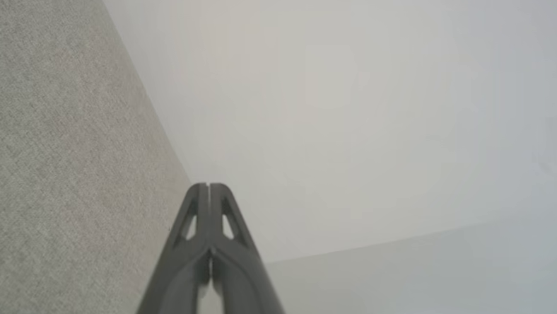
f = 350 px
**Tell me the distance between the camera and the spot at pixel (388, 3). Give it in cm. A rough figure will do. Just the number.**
51

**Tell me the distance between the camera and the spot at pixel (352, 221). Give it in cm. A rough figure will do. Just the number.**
79

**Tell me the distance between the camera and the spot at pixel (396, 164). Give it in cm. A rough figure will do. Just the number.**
70

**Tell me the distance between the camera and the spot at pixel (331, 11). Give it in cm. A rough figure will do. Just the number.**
53

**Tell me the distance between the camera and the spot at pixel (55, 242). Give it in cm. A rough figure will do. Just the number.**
19

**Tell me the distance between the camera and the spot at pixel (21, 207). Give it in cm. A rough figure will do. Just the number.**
17

